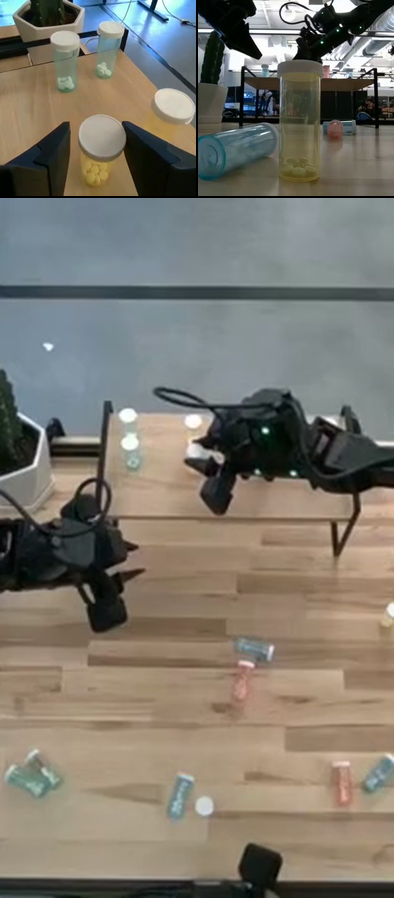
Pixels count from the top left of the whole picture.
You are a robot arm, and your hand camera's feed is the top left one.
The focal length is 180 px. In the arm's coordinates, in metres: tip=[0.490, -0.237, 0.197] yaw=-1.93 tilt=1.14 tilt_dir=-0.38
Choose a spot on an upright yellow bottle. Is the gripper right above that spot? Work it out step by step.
Upright yellow bottle: at (101, 150)
Spot straight below the gripper: (99, 128)
Error right in the picture ≈ -0.001 m
Error up in the picture ≈ -0.020 m
Picture right, in the arm's axes = (cos(yaw), sin(yaw)) = (cos(-1.93), sin(-1.93)) = (-0.352, -0.936)
Picture up, in the arm's axes = (-sin(yaw), cos(yaw)) = (0.936, -0.352)
Move = error right × picture right + error up × picture up = -0.001 × (-0.352, -0.936) + (-0.020) × (0.936, -0.352) = (-0.018, 0.008) m
New position = tip + move = (0.490, -0.237) + (-0.018, 0.008) = (0.472, -0.229) m
Length of the move = √((-0.018)² + 0.008²) = 0.01970 m
Lined up (within 0.02 m)? 0.01970 < 0.02, so yes
